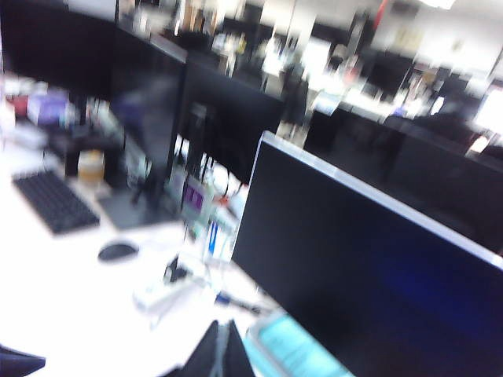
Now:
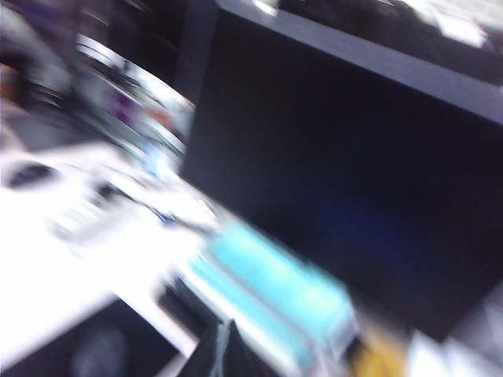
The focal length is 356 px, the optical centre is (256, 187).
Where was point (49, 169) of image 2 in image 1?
[133, 246]
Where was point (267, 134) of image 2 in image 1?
[307, 244]
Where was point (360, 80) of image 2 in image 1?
[376, 216]
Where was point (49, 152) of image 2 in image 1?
[134, 231]
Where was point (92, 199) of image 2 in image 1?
[165, 275]
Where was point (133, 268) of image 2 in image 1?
[194, 340]
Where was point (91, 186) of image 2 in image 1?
[165, 263]
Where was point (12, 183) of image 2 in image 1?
[106, 258]
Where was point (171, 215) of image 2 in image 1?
[227, 292]
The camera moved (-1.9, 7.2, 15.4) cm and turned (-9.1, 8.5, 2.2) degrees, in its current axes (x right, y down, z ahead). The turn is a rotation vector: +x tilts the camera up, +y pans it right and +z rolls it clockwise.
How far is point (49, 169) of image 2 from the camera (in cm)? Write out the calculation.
Same point in image 1: (133, 246)
Lens distortion: small
Corrected for the turn = (133, 246) rotated by (9.1, -8.5, -2.2) degrees = (74, 197)
Parallax in y = 197 - 169 = 28 px
Pixels from centre = 197 - 187 = 10 px
Depth = (focal length * move down - pixels from centre * move ahead) / parallax = (356 * 7.2 - 10 * 15.4) / 28 = (2563.2 - 154) / 28 = 2409.2 / 28 = 86.0 cm
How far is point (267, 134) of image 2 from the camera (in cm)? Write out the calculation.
Same point in image 1: (307, 244)
Lens distortion: small
Corrected for the turn = (307, 244) rotated by (9.1, -8.5, -2.2) degrees = (254, 186)
Parallax in y = 186 - 134 = 52 px
Pixels from centre = 186 - 187 = -1 px
Depth = (focal length * move down - pixels from centre * move ahead) / parallax = (356 * 7.2 - (-1) * 15.4) / 52 = (2563.2 - (-15.4)) / 52 = 2578.6 / 52 = 49.6 cm
